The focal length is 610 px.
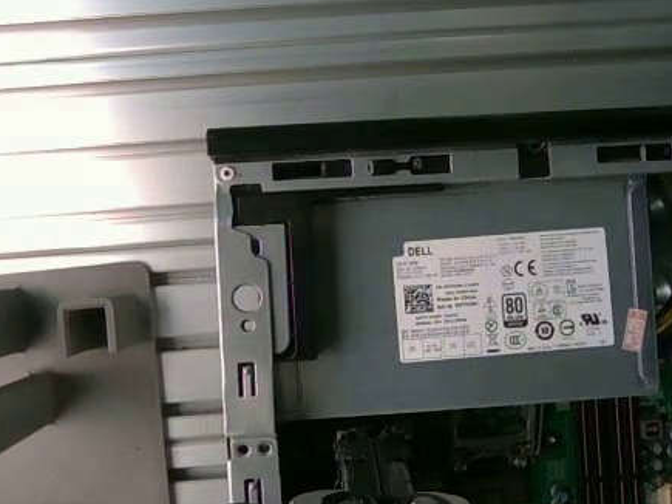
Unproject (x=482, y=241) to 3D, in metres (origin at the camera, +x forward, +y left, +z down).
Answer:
(0.217, -0.052, -0.004)

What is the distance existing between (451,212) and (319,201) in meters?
0.047

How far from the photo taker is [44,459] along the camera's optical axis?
0.360 meters

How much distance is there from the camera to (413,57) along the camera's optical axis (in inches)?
14.73

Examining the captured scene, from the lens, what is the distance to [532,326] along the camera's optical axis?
0.714ft

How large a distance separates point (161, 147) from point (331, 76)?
11.2 centimetres

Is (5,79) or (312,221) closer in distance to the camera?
(312,221)

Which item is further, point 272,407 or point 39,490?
point 39,490

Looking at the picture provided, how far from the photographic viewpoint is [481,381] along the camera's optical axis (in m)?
0.217

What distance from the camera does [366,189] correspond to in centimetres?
20.9

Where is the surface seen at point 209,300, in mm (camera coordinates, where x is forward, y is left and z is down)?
(370, 77, 29)

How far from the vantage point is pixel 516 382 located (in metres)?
0.217

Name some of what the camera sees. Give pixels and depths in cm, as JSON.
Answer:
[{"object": "grey fixture", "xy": [68, 405], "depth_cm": 36.1}]

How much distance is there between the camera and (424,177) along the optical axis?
20.7cm

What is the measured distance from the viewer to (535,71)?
37.6cm

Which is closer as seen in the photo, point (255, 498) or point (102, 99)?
point (255, 498)

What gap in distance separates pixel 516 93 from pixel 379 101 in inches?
3.36

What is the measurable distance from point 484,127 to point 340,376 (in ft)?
0.324
